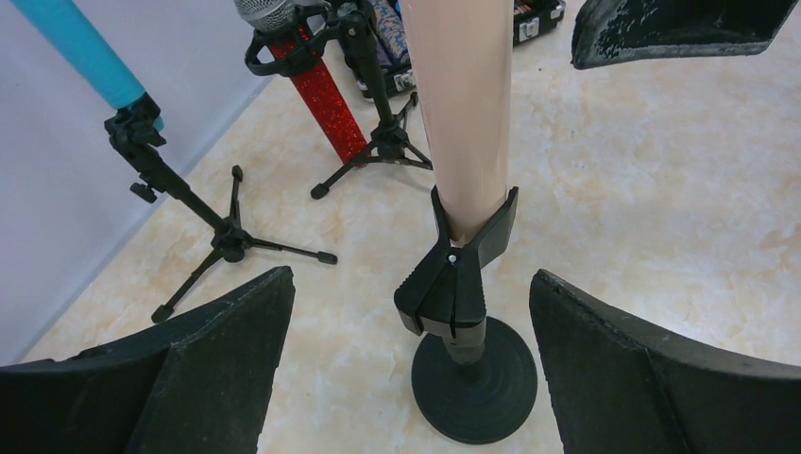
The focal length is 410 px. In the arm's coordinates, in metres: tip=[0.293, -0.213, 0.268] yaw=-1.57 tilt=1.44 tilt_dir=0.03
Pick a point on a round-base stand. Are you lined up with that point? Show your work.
Round-base stand: pixel (474, 399)
Where the gripper would land if lowered vertically: (421, 306)
Error right in the picture ≈ 0.004 m
Error up in the picture ≈ -0.002 m
Picture right, in the arm's axes = (cos(yaw), sin(yaw)) = (cos(-1.57), sin(-1.57)) = (0.001, -1.000)
Picture up, in the arm's axes = (-sin(yaw), cos(yaw)) = (1.000, 0.001)
Move = error right · picture right + error up · picture up = 0.004 · (0.001, -1.000) + (-0.002) · (1.000, 0.001) = (-0.002, -0.004) m
New position = tip + move = (0.293, -0.213) + (-0.002, -0.004) = (0.291, -0.217) m
Length of the move = √((-0.002)² + (-0.004)²) = 0.004 m
Lined up (within 0.02 m)? 0.004 < 0.02, so yes
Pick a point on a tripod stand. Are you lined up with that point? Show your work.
Tripod stand: pixel (134, 137)
Where the gripper would land if lowered vertically: (421, 306)
Error right in the picture ≈ -0.236 m
Error up in the picture ≈ 0.172 m
Picture right, in the arm's axes = (cos(yaw), sin(yaw)) = (cos(-1.57), sin(-1.57)) = (0.001, -1.000)
Picture up, in the arm's axes = (-sin(yaw), cos(yaw)) = (1.000, 0.001)
Move = error right · picture right + error up · picture up = -0.236 · (0.001, -1.000) + 0.172 · (1.000, 0.001) = (0.172, 0.236) m
New position = tip + move = (0.293, -0.213) + (0.172, 0.236) = (0.465, 0.023) m
Length of the move = √(0.172² + 0.236²) = 0.292 m
Lined up (within 0.02 m)? 0.292 ≥ 0.02, so no
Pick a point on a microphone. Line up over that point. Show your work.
Microphone: pixel (112, 80)
Where the gripper would land if lowered vertically: (421, 306)
Error right in the picture ≈ -0.253 m
Error up in the picture ≈ 0.217 m
Picture right, in the arm's axes = (cos(yaw), sin(yaw)) = (cos(-1.57), sin(-1.57)) = (0.001, -1.000)
Picture up, in the arm's axes = (-sin(yaw), cos(yaw)) = (1.000, 0.001)
Move = error right · picture right + error up · picture up = -0.253 · (0.001, -1.000) + 0.217 · (1.000, 0.001) = (0.217, 0.253) m
New position = tip + move = (0.293, -0.213) + (0.217, 0.253) = (0.510, 0.040) m
Length of the move = √(0.217² + 0.253²) = 0.333 m
Lined up before moving (within 0.02 m)? 0.333 ≥ 0.02, so no
